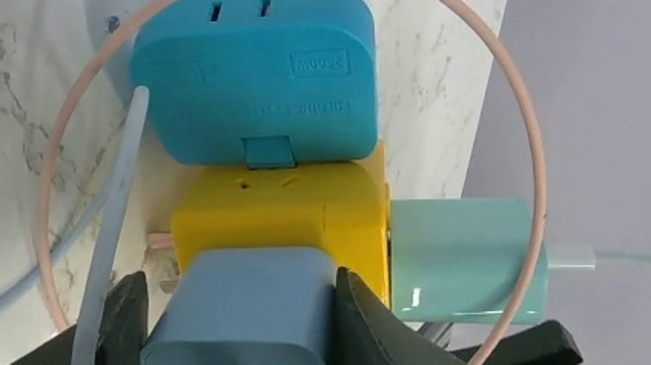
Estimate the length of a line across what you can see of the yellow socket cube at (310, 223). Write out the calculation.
Actual span ≈ 5.4 cm
Endpoints: (171, 223), (387, 223)
Span in pixels = 387 - 171 = 216 px
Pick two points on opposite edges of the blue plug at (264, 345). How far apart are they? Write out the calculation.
Actual span ≈ 3.6 cm
Endpoints: (148, 342), (329, 347)
Span in pixels = sqrt((329 - 148)^2 + (347 - 342)^2) = 181 px
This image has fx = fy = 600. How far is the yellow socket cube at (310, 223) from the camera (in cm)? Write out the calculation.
Depth = focal length * actual span / span in pixels = 600 * 5.4 / 216 = 15.0 cm
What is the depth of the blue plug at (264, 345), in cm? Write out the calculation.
Depth = focal length * actual span / span in pixels = 600 * 3.6 / 181 = 11.9 cm
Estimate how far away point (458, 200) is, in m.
0.182
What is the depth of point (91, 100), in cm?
16.8
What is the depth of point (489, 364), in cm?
24.2
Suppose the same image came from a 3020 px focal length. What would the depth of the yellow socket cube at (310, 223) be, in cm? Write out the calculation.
Depth = focal length * actual span / span in pixels = 3020 * 5.4 / 216 = 75.5 cm
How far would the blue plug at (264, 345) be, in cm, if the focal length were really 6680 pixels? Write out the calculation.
Depth = focal length * actual span / span in pixels = 6680 * 3.6 / 181 = 132.9 cm
